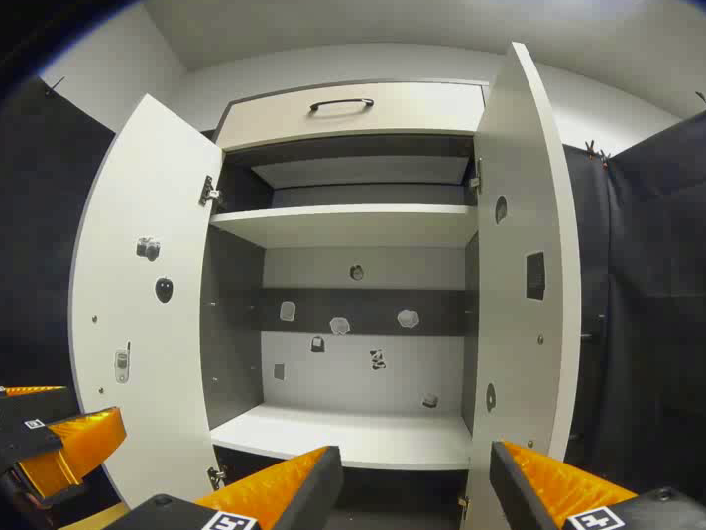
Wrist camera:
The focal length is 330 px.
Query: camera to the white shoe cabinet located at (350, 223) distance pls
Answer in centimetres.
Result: 56.8 cm
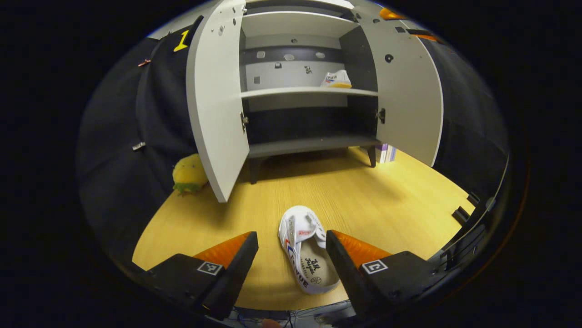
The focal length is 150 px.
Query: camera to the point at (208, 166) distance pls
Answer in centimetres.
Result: 18.2 cm
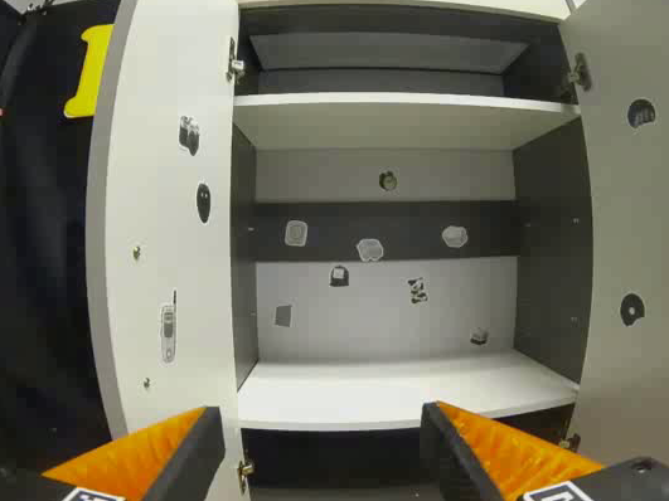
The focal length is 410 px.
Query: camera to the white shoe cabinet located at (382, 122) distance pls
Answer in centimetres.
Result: 56.9 cm
